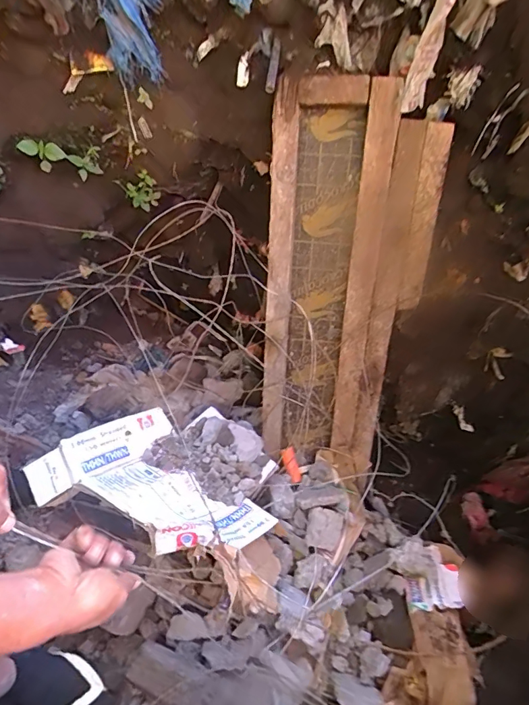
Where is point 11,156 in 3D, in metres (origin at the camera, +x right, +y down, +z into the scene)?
(-0.494, -0.385, 0.857)

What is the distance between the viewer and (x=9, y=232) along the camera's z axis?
3.051 ft

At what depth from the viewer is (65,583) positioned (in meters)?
0.399

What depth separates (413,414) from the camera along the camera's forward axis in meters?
1.041

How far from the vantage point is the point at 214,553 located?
2.267ft

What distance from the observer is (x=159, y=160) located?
0.942 metres

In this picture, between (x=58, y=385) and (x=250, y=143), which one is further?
(x=58, y=385)

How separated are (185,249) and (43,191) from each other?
1.168 ft

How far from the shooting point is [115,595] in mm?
425

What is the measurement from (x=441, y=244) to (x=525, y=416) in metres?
0.435

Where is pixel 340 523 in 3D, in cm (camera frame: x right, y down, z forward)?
(15.8, 35.6, 91.0)

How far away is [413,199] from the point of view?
30.28 inches

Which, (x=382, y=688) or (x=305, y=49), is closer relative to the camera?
(x=305, y=49)

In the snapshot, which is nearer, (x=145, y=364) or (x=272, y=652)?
(x=272, y=652)

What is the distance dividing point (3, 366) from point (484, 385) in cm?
108.7

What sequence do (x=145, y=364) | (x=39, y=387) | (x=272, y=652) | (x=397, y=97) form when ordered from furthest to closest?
(x=145, y=364) → (x=39, y=387) → (x=272, y=652) → (x=397, y=97)

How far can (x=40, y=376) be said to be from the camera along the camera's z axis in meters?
1.033

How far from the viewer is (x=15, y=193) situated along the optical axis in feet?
2.928

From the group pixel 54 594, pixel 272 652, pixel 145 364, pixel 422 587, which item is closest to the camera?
pixel 54 594

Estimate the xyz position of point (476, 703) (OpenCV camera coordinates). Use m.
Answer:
(0.386, 0.641, 0.797)

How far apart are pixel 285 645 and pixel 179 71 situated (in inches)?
43.01

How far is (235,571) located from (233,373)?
0.586 meters

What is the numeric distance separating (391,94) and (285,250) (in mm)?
302
